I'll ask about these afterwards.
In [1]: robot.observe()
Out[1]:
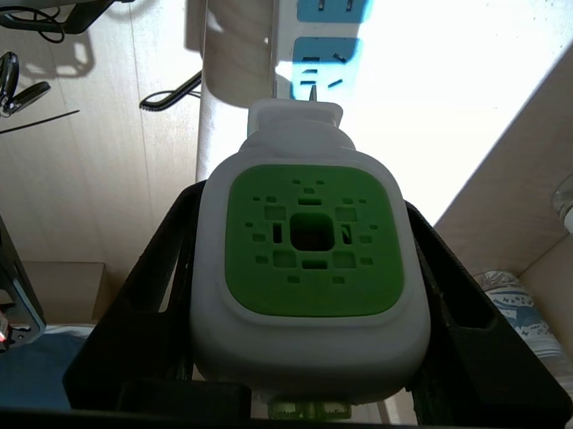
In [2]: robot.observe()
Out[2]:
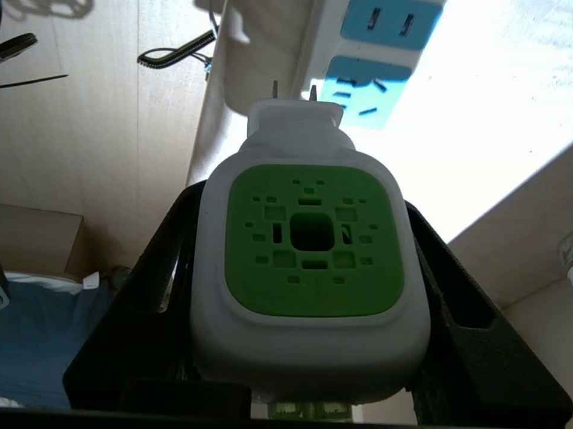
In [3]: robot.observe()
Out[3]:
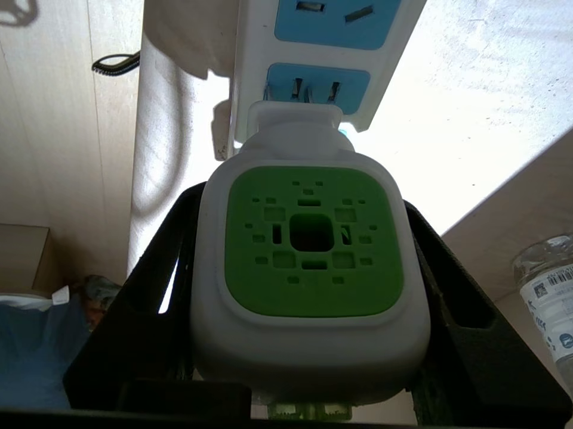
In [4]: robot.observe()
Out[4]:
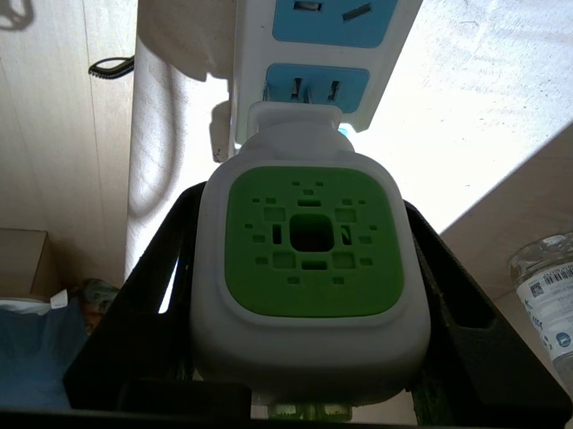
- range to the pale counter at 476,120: 7.6 inches
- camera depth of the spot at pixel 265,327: 2.9 inches
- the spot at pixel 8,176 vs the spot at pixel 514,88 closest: the spot at pixel 514,88
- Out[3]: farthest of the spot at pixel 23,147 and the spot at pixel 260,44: the spot at pixel 23,147
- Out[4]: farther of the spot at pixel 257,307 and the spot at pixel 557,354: the spot at pixel 557,354
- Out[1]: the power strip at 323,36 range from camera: 8.4 inches
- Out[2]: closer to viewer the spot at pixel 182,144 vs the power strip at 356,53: the power strip at 356,53
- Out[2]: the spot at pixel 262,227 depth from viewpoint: 3.2 inches
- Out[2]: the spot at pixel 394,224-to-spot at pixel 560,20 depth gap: 3.6 inches
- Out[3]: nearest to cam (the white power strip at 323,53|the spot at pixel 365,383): the spot at pixel 365,383
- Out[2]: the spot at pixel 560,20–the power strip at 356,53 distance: 3.5 inches
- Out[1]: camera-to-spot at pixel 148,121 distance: 44.1 inches
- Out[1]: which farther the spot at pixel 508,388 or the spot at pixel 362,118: the spot at pixel 362,118
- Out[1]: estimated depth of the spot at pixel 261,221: 3.3 inches
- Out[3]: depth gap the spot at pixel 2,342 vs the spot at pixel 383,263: 42.2 inches
